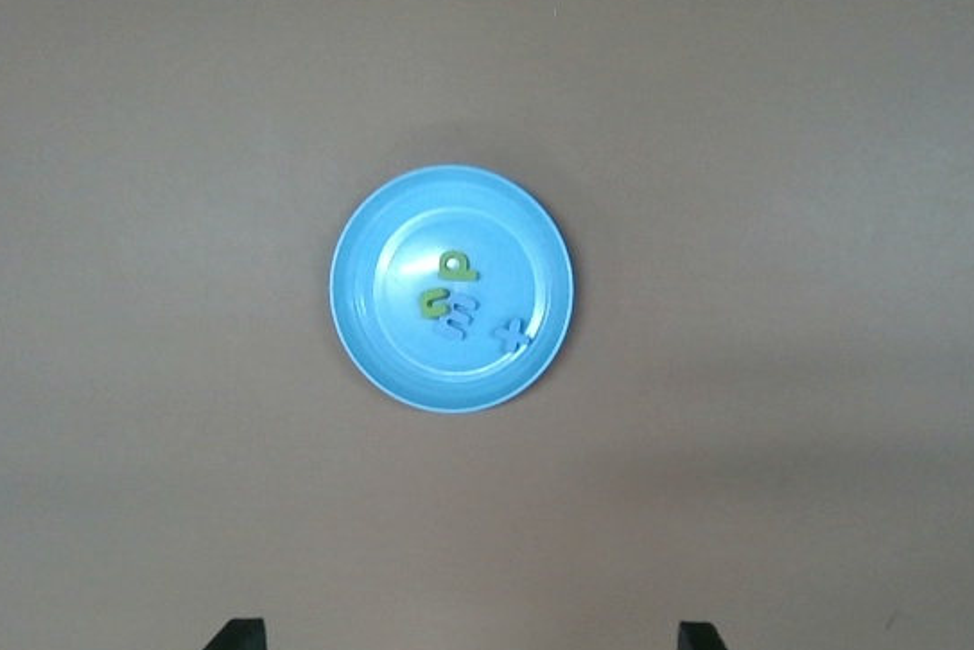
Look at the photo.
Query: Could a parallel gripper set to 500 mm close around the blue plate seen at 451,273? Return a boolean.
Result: True
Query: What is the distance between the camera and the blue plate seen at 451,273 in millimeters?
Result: Close to 581 mm.
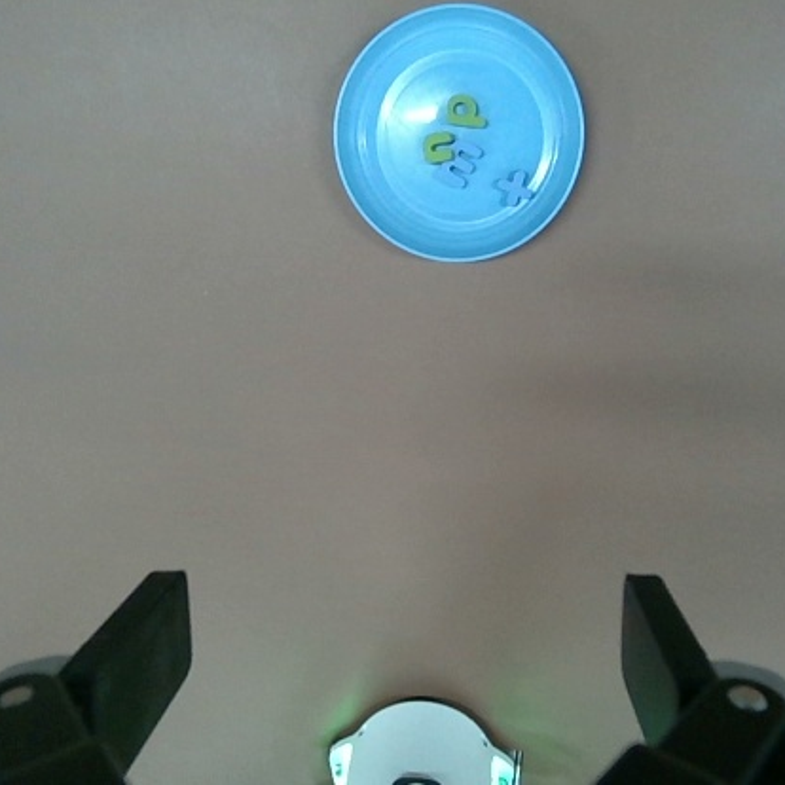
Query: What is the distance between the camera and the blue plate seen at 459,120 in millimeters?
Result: Close to 599 mm.
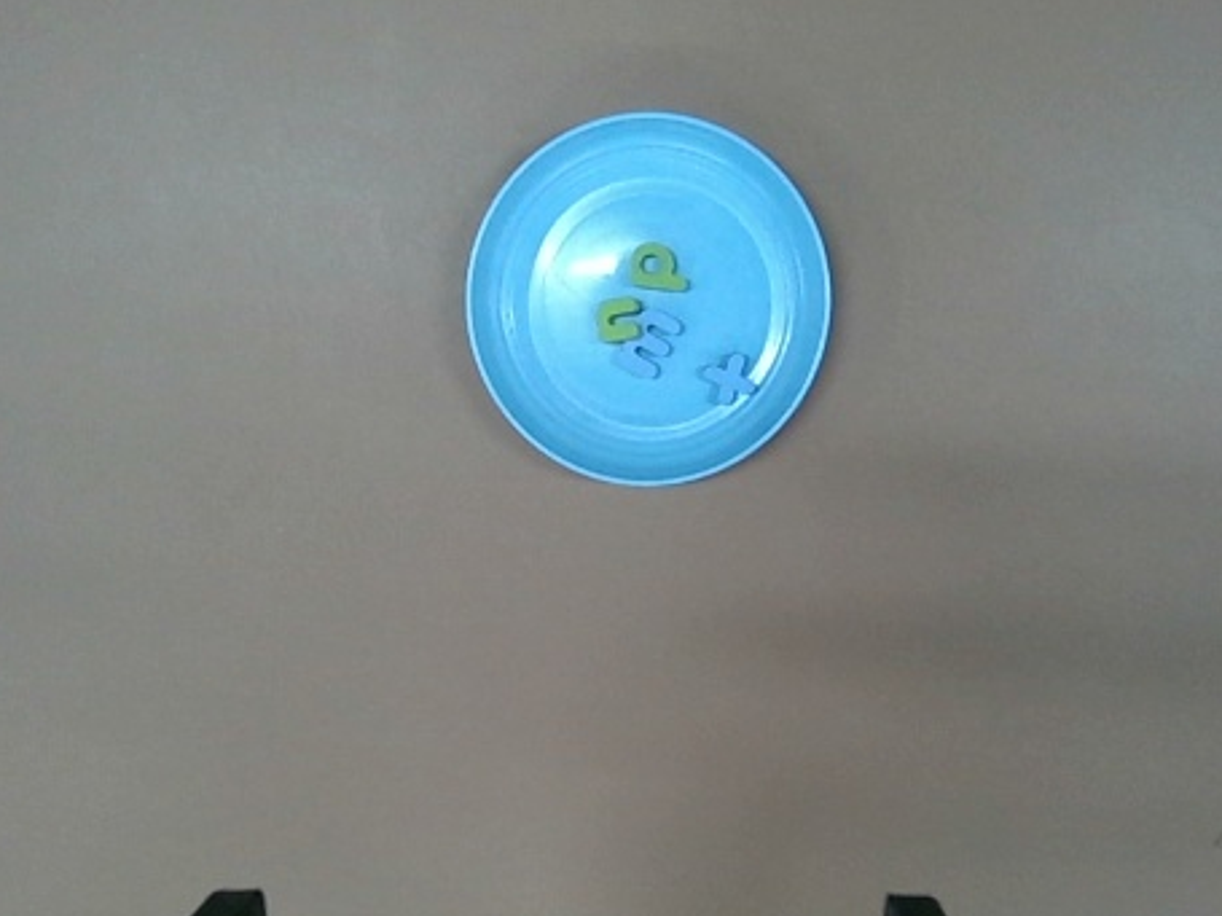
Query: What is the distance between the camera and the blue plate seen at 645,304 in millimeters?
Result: Close to 587 mm.
